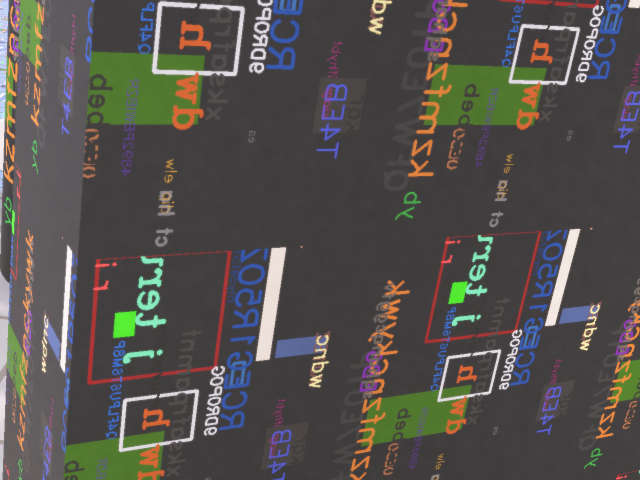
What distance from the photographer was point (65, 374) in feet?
0.651

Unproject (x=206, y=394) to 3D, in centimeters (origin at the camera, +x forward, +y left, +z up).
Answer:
(21.2, 2.4, -3.2)

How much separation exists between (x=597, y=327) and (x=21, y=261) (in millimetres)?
144

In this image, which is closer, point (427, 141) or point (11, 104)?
point (427, 141)

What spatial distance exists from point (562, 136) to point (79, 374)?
11.8cm

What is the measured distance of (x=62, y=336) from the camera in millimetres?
199

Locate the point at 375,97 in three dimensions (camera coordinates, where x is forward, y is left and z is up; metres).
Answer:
(0.202, -0.011, 0.028)

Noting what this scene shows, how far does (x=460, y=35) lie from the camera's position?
0.205m

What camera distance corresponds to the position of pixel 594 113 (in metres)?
0.231

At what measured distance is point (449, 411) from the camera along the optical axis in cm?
24.9

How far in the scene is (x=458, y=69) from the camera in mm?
209

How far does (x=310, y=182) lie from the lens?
0.203 m

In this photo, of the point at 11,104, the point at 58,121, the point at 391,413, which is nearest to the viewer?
the point at 58,121

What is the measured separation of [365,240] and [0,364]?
198 millimetres

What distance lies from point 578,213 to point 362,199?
62mm

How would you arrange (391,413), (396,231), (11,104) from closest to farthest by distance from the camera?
(396,231) → (391,413) → (11,104)

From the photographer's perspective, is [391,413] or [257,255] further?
[391,413]

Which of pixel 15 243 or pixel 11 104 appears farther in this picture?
pixel 11 104

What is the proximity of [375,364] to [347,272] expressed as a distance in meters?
0.027

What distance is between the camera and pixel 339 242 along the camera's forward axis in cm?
21.2

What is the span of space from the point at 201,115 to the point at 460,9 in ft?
0.189

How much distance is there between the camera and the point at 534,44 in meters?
0.215

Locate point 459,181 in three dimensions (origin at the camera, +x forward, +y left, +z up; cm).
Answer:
(22.1, -3.0, 1.3)
